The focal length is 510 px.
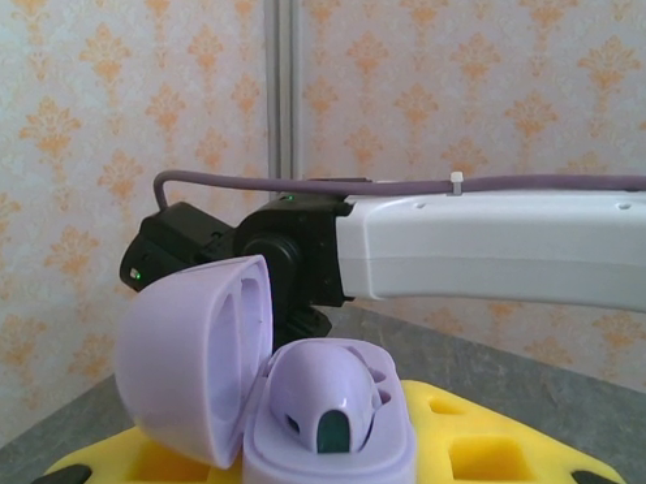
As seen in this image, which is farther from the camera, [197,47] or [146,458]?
[197,47]

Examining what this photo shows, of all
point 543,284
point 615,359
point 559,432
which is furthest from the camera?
point 615,359

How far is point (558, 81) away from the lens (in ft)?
1.852

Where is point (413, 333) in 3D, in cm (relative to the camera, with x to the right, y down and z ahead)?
(11.7, 11.9, 67.1)

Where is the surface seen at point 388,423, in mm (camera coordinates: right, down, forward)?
(8, 22, 64)

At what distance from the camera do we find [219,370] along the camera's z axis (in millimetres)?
65

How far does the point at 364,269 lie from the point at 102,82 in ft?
1.218

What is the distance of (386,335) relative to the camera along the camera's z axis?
670 mm

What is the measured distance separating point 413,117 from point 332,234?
43.6cm

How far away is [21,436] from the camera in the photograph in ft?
1.645

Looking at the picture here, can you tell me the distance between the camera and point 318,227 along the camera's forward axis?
0.895 ft

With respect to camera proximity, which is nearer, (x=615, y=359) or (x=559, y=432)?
(x=559, y=432)

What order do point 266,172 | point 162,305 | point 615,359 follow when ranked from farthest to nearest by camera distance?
point 266,172 → point 615,359 → point 162,305

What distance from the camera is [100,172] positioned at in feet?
1.706

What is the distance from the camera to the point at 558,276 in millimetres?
243

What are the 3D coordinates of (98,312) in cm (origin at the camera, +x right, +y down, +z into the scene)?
(-24.3, 7.7, 55.5)

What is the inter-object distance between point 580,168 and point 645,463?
1.013ft

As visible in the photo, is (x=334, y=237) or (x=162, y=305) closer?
(x=162, y=305)

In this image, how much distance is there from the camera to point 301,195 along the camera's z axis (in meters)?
0.303

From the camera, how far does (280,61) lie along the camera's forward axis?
2.301ft

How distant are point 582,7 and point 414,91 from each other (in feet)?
0.676

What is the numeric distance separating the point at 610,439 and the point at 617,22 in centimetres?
42.2

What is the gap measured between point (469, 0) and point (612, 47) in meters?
0.163
